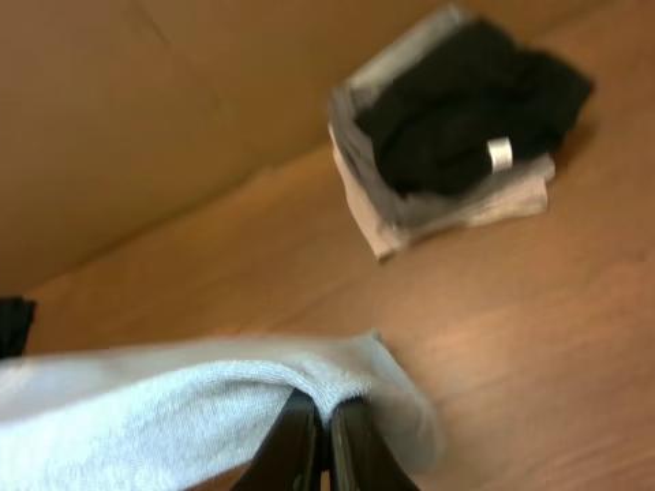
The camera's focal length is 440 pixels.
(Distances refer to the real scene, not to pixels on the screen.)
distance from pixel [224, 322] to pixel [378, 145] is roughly 13.9 inches
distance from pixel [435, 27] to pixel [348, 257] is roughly 13.9 inches
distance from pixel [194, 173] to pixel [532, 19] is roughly 23.7 inches
